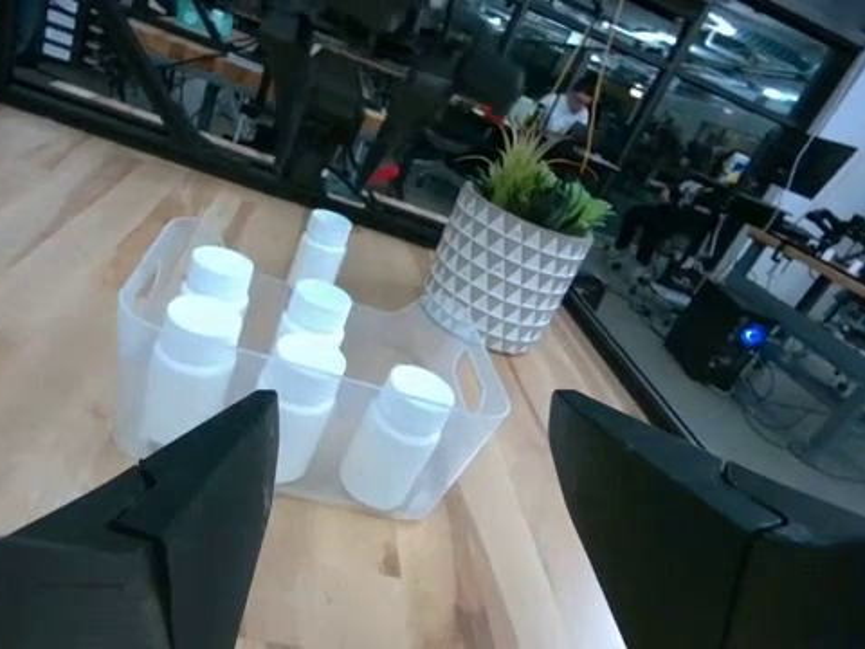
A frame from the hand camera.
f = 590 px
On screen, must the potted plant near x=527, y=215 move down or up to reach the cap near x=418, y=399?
Down

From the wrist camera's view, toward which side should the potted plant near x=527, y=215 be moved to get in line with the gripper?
Left

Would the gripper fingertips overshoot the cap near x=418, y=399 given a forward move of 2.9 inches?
No

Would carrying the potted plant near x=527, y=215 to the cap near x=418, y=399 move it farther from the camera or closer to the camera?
Closer

